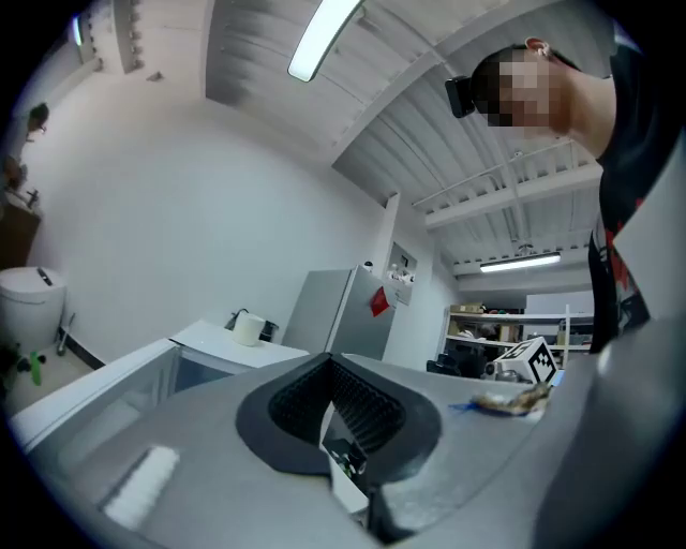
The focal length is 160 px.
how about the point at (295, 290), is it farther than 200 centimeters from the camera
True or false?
false

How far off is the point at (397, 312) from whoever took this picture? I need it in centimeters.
~173 centimeters

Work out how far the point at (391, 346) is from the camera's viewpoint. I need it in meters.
~1.66 meters

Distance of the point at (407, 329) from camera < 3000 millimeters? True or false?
true

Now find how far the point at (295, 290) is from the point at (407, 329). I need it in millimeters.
~1390 millimeters

